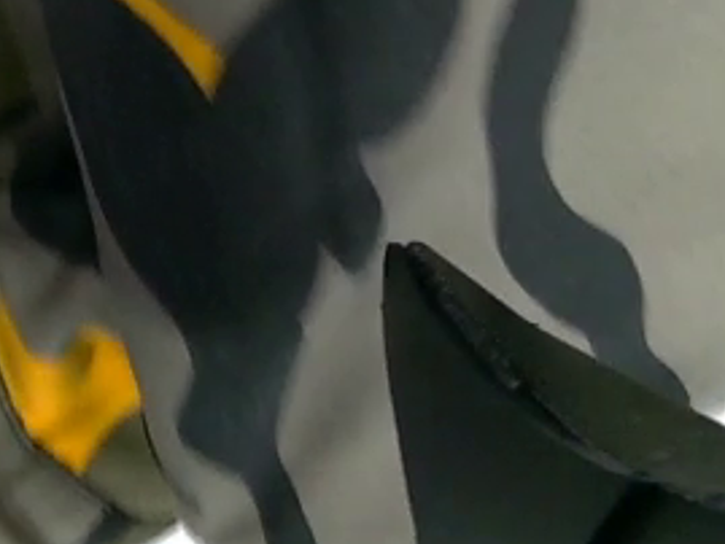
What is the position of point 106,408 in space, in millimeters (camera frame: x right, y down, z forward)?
(-46, 24, 189)

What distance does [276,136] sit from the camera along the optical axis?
0.443 feet

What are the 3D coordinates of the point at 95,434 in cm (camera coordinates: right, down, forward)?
(-4.9, 3.0, 19.2)

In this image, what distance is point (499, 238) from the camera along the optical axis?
0.19m

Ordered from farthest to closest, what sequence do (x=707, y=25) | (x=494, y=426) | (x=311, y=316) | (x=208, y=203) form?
(x=707, y=25) > (x=311, y=316) > (x=208, y=203) > (x=494, y=426)

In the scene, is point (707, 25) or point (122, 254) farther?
point (707, 25)

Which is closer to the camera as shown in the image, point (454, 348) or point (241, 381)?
point (454, 348)

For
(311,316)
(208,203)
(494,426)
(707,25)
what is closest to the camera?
(494,426)

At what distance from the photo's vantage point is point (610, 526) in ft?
0.23

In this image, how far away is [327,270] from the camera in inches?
6.21

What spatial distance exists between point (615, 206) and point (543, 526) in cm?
12.6

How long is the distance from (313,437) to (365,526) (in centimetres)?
2.6

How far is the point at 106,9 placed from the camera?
0.11 meters

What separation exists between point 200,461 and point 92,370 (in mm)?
25

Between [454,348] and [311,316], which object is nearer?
[454,348]

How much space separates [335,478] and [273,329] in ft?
0.13

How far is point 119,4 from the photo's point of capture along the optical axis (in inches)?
4.48

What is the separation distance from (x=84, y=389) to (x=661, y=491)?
5.09 inches

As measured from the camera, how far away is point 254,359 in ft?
0.53

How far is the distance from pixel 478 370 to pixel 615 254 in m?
0.12

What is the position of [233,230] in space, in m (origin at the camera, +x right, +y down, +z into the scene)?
(-0.017, -0.006, 0.142)

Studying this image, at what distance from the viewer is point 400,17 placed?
0.14 m

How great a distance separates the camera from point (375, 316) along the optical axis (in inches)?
6.81
